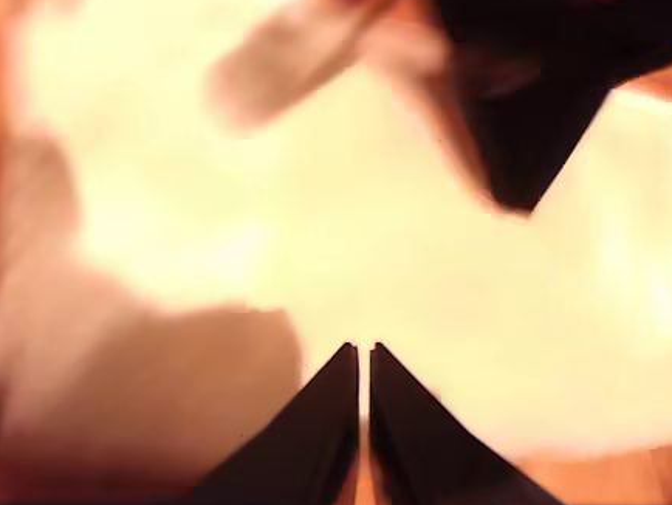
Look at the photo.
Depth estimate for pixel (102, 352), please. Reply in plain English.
It's roughly 17.1 cm from the lens.
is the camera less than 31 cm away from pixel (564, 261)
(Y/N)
Y
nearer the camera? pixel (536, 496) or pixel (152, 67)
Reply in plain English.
Going with pixel (536, 496).
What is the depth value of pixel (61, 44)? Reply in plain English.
Around 18.1 cm.
